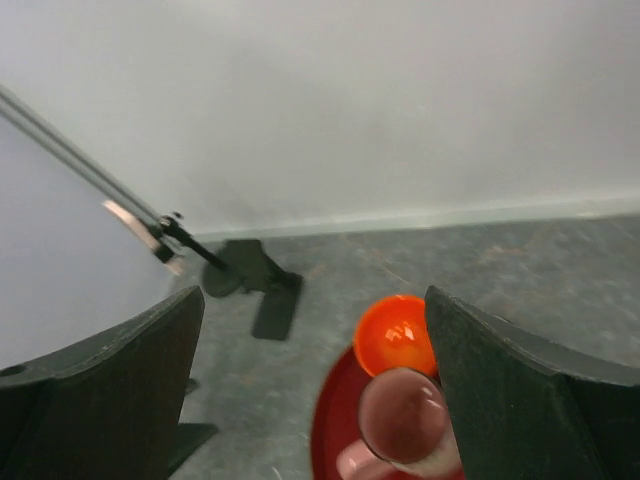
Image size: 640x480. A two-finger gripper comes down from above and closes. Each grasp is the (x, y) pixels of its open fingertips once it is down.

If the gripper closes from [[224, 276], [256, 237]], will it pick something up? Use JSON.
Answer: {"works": true}

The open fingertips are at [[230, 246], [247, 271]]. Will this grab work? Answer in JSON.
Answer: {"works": false, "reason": "slips"}

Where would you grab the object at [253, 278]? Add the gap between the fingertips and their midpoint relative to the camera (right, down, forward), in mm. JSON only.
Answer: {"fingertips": [[226, 259], [274, 254]], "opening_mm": 88, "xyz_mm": [-104, 24, 594]}

